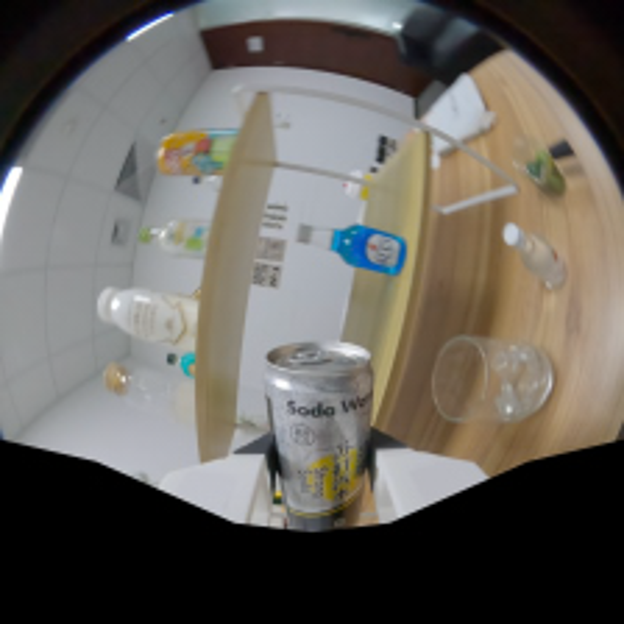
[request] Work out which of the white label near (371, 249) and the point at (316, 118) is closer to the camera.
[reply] the white label near (371, 249)
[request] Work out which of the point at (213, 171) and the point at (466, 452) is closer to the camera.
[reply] the point at (213, 171)
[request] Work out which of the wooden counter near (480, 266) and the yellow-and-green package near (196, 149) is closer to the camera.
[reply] the yellow-and-green package
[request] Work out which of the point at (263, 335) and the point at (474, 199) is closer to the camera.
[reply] the point at (474, 199)
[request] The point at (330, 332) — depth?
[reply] 209.8 centimetres
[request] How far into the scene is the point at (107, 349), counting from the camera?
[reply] 155.9 centimetres
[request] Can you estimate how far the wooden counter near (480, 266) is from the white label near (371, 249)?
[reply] 20.9 centimetres
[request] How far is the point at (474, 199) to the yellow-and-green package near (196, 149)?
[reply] 38.8 centimetres
